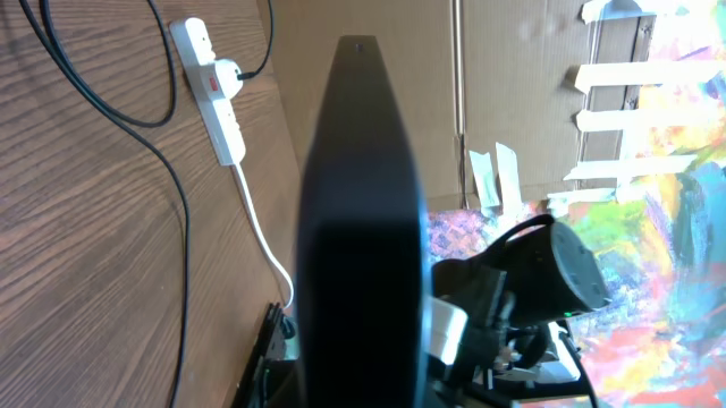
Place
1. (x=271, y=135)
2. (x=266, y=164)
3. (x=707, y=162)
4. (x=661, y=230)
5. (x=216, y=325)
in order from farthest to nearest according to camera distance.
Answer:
(x=661, y=230)
(x=707, y=162)
(x=271, y=135)
(x=266, y=164)
(x=216, y=325)

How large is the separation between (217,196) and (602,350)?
140.7 centimetres

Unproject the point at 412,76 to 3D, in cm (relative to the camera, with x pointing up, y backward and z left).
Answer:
(30.6, -87.7, -11.5)

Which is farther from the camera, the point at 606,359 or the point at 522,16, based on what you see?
the point at 606,359

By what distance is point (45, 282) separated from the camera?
0.909 feet

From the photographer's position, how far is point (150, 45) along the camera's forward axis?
43.4 cm

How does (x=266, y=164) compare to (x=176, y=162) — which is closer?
(x=176, y=162)

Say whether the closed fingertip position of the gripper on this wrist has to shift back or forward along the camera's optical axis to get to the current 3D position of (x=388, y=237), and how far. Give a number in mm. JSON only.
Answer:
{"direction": "back", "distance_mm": 45}

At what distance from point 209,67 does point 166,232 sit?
228 mm

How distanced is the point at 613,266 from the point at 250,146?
1112 mm

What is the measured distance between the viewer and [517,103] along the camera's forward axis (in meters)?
0.90

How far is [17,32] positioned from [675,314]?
5.432 feet

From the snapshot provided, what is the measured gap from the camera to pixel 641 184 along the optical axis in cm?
99.2

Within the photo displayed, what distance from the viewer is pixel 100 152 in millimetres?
342

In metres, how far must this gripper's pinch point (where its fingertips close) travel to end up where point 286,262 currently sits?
0.75

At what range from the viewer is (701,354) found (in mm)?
1268

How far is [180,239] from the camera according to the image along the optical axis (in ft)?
1.48

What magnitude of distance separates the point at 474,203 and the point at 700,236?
674 mm

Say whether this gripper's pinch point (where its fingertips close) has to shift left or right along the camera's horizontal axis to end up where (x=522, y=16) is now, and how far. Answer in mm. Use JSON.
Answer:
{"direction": "right", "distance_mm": 351}

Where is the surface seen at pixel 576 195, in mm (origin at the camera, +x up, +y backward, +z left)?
(26, -1012, -588)

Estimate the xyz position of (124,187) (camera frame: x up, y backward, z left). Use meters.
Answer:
(0.017, -0.367, 0.241)

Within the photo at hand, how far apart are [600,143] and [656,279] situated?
0.53 metres

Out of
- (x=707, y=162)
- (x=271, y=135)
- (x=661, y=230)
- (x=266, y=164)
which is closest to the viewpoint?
(x=266, y=164)

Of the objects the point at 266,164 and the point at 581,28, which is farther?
the point at 581,28

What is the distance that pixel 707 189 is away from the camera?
0.99 meters

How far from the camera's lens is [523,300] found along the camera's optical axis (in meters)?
0.22

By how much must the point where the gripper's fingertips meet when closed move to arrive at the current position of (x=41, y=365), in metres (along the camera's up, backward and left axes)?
(-0.084, -0.172, 0.235)
